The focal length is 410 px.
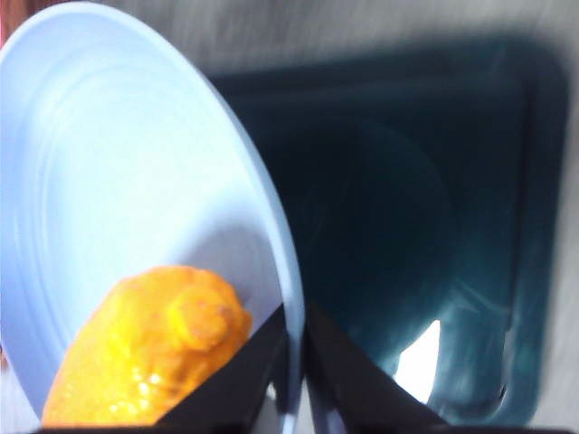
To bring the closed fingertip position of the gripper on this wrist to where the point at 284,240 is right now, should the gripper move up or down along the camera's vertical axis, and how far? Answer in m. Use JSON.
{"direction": "up", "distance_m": 0.023}

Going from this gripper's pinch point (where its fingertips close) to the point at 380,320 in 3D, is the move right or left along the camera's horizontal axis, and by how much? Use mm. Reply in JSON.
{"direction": "right", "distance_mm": 39}

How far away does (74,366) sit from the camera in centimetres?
15.0

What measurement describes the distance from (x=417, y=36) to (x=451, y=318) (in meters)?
0.13

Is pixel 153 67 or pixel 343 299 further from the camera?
pixel 343 299

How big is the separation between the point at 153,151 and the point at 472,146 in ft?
0.43

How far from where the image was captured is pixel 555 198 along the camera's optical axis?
0.515ft

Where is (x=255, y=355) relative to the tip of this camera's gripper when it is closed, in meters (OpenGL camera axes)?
(-0.010, 0.000, 0.036)

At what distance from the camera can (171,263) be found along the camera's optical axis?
0.17m

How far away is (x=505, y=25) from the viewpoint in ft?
0.54

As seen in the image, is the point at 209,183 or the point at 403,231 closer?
the point at 209,183

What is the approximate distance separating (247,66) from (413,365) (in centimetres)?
17.8

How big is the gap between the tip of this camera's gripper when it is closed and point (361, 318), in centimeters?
8.6

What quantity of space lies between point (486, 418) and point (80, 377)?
162 mm

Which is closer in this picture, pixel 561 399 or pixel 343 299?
pixel 561 399

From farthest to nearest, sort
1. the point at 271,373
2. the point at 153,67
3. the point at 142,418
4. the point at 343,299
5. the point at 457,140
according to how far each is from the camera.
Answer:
the point at 343,299 → the point at 457,140 → the point at 153,67 → the point at 142,418 → the point at 271,373

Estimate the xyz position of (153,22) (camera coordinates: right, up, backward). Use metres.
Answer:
(-0.094, 0.127, -0.269)

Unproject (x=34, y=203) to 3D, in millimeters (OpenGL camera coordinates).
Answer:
(-133, 6, -208)

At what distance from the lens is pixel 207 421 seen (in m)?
0.07

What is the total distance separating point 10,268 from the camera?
216 mm

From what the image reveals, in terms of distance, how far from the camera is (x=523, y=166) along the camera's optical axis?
0.533 feet

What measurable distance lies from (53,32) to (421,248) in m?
0.17

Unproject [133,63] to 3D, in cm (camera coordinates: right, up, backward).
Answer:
(-6.0, 5.6, -15.2)

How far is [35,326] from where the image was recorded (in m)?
0.21

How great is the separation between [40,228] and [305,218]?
0.14 meters

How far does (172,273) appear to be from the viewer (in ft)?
0.49

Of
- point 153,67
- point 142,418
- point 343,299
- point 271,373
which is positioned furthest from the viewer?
point 343,299
